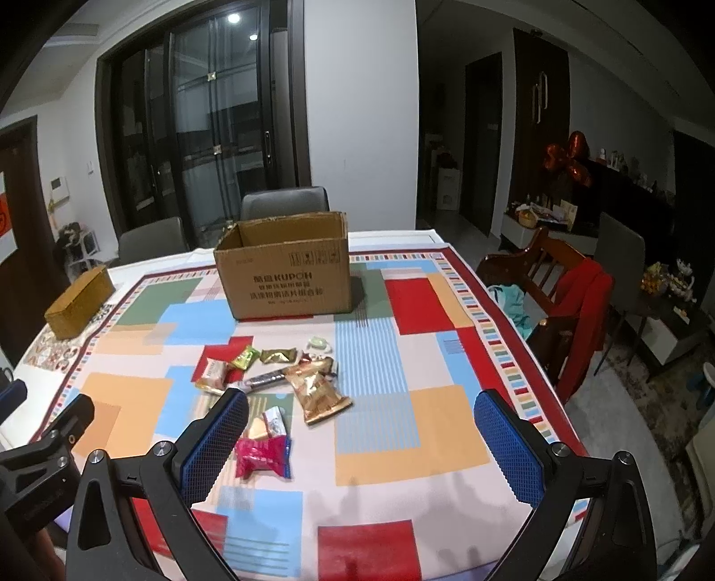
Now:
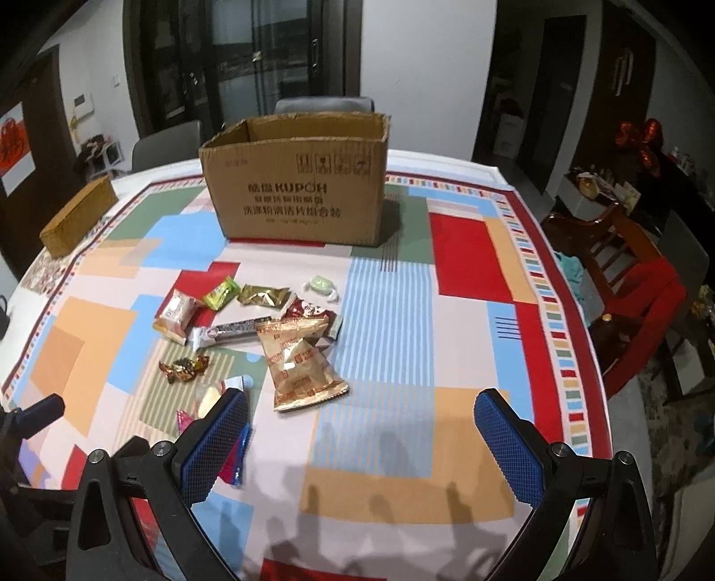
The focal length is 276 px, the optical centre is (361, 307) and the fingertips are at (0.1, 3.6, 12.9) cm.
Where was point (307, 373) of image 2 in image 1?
[324, 393]
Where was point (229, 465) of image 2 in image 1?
[279, 465]
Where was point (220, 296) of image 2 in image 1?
[245, 359]
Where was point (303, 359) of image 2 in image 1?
[320, 384]
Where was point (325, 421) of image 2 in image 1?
[341, 424]
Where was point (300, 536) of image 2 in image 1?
[339, 504]
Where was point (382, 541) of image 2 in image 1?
[399, 495]
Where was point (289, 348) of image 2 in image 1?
[310, 378]
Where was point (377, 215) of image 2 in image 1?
[348, 289]
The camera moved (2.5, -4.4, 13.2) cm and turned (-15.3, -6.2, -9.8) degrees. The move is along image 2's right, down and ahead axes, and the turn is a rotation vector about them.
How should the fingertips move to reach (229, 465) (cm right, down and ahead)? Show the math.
Same point in image 1: (279, 465)
Lens distortion: too large to triangulate
Depth ~ 17.9 cm
Right of the camera ~ -10.8 cm
Down from the camera ~ 12.8 cm
Offset = (right, down, depth) - fingertips = (-10.8, 12.8, 17.9) - (0.1, 3.6, 12.9) = (-10.9, 9.2, 5.0) cm
Between the fingers? no
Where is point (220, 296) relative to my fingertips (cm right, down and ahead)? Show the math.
Same point in image 1: (245, 359)
Lens distortion: small
Corrected for the turn = (245, 359) rotated by (15.3, 6.2, 9.8) degrees = (279, 267)
Parallax in x = 279 - 220 = 59 px
Pixels from centre = 279 - 361 = -82 px
Depth = (focal length * move right - pixels from centre * move ahead) / parallax = (276 * 2.5 - (-82) * 13.2) / 59 = (690 - (-1082.4)) / 59 = 1772.4 / 59 = 30.0 cm
Right of the camera ~ -17.0 cm
Down from the camera ~ -1.4 cm
Offset = (right, down, depth) - fingertips = (-17.0, -1.4, 30.0) - (0.1, 3.6, 12.9) = (-17.1, -5.0, 17.1) cm
Between the fingers? no
